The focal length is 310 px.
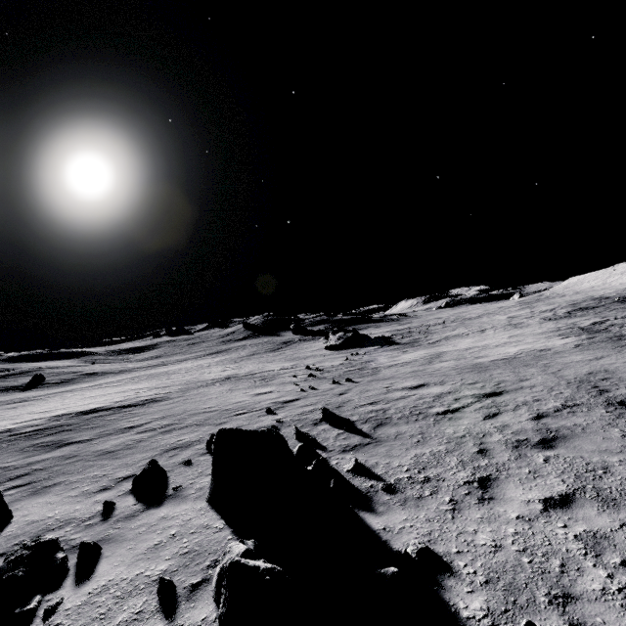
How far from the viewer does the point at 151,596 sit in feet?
13.1

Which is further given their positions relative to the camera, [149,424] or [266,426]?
[149,424]

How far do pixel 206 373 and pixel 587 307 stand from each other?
42.2 m

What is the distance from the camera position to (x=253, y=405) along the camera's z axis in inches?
559

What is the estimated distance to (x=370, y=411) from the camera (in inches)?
426

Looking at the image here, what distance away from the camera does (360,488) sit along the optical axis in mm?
5945

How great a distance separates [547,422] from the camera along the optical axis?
25.5 feet

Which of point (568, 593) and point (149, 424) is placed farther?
point (149, 424)

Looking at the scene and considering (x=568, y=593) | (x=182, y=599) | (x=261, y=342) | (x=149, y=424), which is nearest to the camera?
(x=568, y=593)

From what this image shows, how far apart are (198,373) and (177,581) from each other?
94.5 feet

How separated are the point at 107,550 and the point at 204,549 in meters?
1.74

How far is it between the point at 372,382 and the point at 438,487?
9.76 metres

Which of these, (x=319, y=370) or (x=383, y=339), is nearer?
(x=319, y=370)

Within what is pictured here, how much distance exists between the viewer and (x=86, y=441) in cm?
1206

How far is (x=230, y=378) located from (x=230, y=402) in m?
9.37

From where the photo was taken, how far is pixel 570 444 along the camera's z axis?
6496 millimetres

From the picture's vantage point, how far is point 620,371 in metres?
11.1

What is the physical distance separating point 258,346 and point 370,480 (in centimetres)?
5531

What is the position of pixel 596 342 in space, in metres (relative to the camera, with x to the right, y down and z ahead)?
(15.00, 1.58, 16.58)

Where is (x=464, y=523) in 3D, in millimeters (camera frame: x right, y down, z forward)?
(2199, 3067, 4555)

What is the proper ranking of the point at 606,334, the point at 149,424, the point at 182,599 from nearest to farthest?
1. the point at 182,599
2. the point at 149,424
3. the point at 606,334

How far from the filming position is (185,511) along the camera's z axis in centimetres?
598

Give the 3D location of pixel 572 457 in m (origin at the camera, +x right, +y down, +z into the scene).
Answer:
(4.97, 2.76, 5.99)
